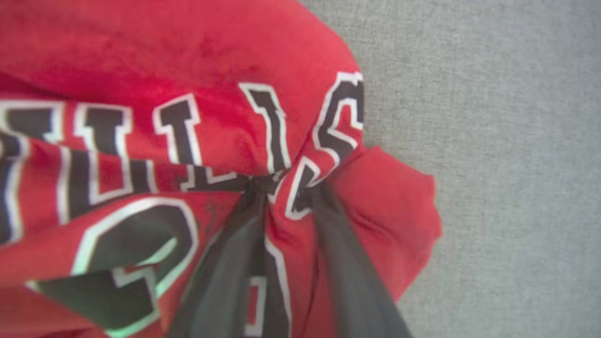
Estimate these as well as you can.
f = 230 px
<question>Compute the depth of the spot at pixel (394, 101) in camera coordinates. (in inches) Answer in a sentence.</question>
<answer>Measured from the camera, the spot at pixel (394, 101) is 3.9 in away.</answer>
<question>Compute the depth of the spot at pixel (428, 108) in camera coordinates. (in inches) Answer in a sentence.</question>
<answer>Measured from the camera, the spot at pixel (428, 108) is 4.0 in away.</answer>
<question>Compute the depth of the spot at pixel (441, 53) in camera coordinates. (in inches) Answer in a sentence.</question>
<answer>Measured from the camera, the spot at pixel (441, 53) is 3.9 in away.</answer>
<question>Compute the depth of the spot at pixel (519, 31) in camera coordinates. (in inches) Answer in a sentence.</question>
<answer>Measured from the camera, the spot at pixel (519, 31) is 3.9 in away.</answer>
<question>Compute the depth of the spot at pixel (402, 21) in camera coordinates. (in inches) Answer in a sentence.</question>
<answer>Measured from the camera, the spot at pixel (402, 21) is 3.8 in away.</answer>
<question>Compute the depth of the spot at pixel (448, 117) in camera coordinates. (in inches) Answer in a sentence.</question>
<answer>Measured from the camera, the spot at pixel (448, 117) is 4.0 in away.</answer>
